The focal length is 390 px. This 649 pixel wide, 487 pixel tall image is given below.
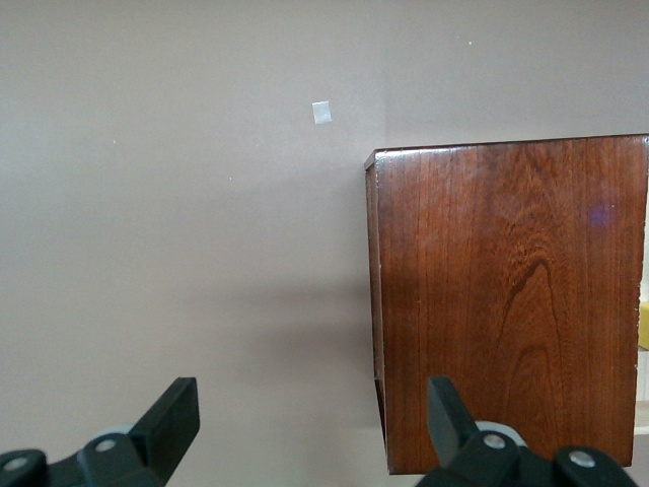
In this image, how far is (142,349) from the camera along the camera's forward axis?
24.83 inches

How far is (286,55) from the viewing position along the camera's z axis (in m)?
0.556

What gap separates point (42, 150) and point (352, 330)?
545 mm

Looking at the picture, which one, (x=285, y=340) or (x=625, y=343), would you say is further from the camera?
(x=285, y=340)

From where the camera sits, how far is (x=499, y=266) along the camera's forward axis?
1.258 ft

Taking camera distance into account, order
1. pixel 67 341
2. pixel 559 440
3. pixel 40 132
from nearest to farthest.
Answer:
pixel 559 440 < pixel 40 132 < pixel 67 341

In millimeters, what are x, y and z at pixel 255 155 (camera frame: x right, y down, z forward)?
(-107, -136, 580)

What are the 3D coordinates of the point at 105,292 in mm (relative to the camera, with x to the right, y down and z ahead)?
(-352, 71, 619)

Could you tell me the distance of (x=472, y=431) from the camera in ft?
0.370

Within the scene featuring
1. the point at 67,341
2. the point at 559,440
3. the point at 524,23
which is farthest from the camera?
the point at 67,341

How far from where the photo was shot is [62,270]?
616 millimetres

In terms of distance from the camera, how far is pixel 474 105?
559mm

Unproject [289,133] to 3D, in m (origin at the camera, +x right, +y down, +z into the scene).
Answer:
(-0.056, -0.167, 0.574)

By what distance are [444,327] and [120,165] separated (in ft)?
1.686

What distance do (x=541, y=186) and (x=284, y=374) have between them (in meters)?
0.456

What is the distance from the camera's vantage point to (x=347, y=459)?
64.6cm

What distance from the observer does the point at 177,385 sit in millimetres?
143

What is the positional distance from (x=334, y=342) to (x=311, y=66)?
1.352 feet

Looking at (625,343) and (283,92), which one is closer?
(625,343)

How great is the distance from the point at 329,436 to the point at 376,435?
78 millimetres

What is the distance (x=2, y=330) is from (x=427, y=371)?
67.3cm

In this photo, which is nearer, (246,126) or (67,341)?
(246,126)

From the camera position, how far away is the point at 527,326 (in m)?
0.392
